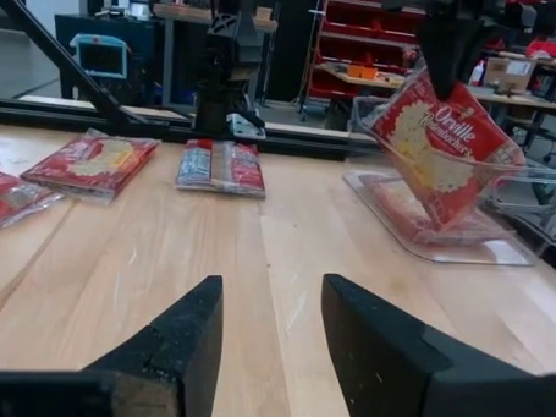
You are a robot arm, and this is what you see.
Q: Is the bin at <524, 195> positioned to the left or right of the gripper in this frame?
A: right
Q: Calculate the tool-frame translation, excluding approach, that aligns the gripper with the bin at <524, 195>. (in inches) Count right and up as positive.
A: 10.1, -1.9
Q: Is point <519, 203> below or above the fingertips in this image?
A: above
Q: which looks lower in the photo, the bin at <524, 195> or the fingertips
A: the fingertips
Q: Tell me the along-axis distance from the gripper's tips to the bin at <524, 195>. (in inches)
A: 9.9
